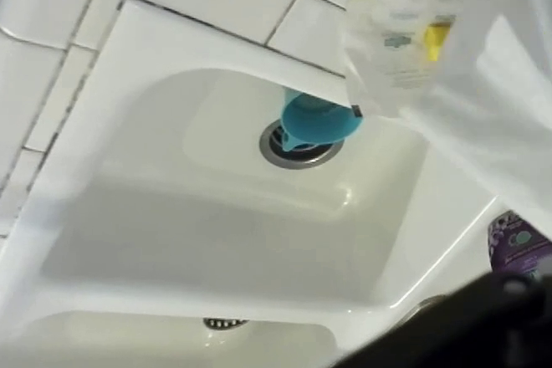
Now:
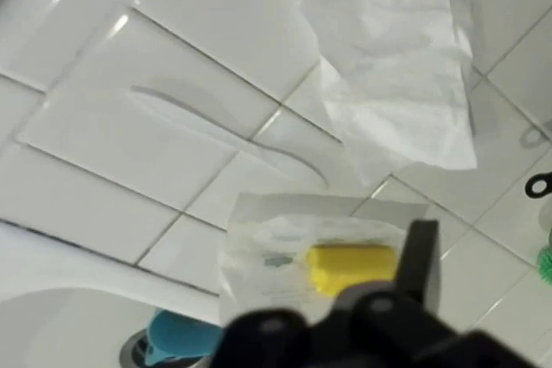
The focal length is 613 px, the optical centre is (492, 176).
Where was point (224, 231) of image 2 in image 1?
[343, 9]
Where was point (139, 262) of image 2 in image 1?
[268, 42]
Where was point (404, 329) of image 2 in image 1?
on the gripper
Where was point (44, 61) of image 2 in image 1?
out of view
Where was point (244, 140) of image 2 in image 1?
out of view
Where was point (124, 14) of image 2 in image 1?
out of view
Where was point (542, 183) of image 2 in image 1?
out of view
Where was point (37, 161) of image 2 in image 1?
out of view
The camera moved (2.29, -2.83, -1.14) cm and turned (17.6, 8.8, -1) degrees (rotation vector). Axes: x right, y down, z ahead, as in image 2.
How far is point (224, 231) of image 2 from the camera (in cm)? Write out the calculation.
Match in image 1: (343, 9)
Lens distortion: small
With the camera's turn undone = (343, 9) rotated by (-17.6, -8.8, 1) degrees = (247, 195)
Parallax in y = 195 − 231 = -36 px
Pixels from centre = 195 − 176 = 19 px
Depth = (focal length × move down − pixels from centre × move ahead) / parallax = (613 × (-2.83) − 19 × (-1.14)) / (-36) = (-1734.79 − (-21.66)) / (-36) = -1713.13 / (-36) = 47.6 cm
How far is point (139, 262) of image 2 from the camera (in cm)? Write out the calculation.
Match in image 1: (268, 42)
Lens distortion: small
With the camera's turn undone = (268, 42) rotated by (-17.6, -8.8, 1) degrees = (161, 225)
Parallax in y = 225 − 262 = -37 px
Pixels from centre = 225 − 176 = 49 px
Depth = (focal length × move down − pixels from centre × move ahead) / parallax = (613 × (-2.83) − 49 × (-1.14)) / (-37) = (-1734.79 − (-55.86)) / (-37) = -1678.93 / (-37) = 45.4 cm
